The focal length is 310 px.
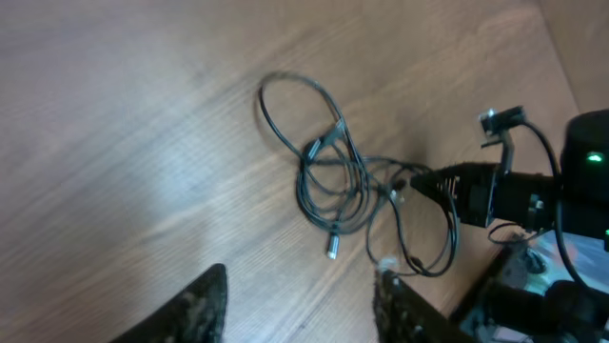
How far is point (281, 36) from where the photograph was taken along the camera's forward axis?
15.99 inches

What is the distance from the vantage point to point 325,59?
1.425ft

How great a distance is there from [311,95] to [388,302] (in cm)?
36.6

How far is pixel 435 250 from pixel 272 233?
279 millimetres

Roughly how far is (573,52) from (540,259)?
0.496m

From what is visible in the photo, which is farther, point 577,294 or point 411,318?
point 577,294

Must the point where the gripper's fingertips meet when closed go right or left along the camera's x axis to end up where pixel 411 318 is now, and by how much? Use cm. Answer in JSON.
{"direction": "right", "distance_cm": 2.3}

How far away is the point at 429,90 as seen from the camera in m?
0.522

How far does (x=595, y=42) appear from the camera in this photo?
0.674 meters

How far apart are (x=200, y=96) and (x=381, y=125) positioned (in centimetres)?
26.2

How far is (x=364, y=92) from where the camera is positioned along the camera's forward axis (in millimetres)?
459

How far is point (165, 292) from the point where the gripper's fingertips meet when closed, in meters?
0.280

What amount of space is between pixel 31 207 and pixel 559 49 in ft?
3.317

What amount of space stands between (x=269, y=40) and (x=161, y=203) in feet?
0.789

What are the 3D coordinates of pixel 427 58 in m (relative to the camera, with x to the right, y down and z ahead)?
(0.210, -0.195, 0.528)

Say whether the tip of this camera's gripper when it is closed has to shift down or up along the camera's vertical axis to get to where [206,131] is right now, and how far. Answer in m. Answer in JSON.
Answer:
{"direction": "up", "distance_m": 0.081}

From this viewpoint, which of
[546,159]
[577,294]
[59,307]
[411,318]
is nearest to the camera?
[411,318]

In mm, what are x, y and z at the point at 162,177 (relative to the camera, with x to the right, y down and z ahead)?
(-152, 6, 327)

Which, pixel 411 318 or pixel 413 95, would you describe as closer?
pixel 411 318

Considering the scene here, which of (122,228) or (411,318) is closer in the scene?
(411,318)

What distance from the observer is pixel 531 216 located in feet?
1.066

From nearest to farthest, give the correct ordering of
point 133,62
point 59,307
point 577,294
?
point 59,307, point 133,62, point 577,294

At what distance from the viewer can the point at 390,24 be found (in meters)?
0.496

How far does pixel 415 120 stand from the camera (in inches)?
19.69

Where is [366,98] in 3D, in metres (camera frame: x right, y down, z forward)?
(0.091, -0.109, 0.460)

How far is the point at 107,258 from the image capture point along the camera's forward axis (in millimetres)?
298

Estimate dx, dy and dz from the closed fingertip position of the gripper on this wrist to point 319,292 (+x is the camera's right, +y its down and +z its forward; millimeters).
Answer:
(19, 120, 301)
